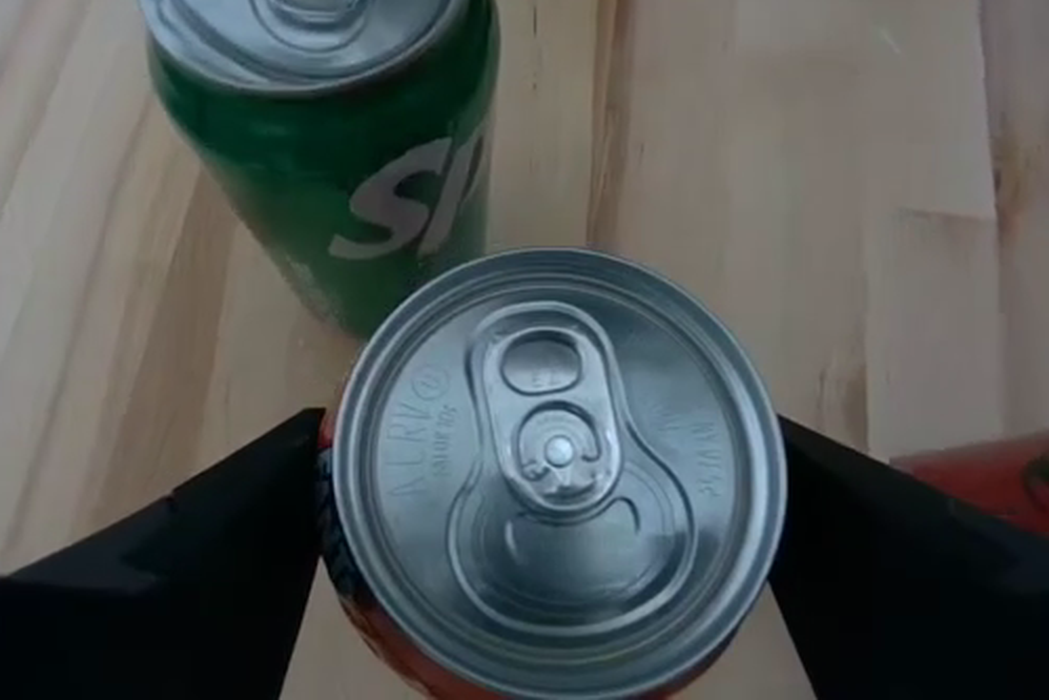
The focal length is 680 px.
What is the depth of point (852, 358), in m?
0.22
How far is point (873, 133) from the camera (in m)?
0.24
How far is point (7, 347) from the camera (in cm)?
22.1
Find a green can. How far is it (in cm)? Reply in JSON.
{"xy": [326, 40], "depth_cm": 11.0}
